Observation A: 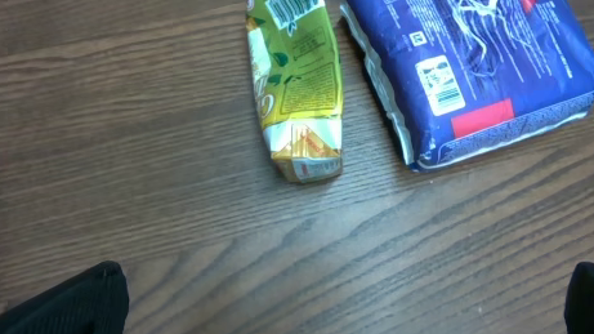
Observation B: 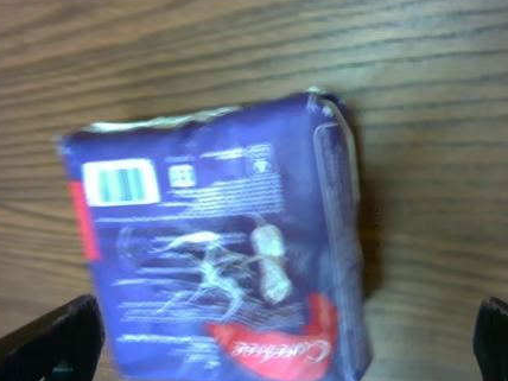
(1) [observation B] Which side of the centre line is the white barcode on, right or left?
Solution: left
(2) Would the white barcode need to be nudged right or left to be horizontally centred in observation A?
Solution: left
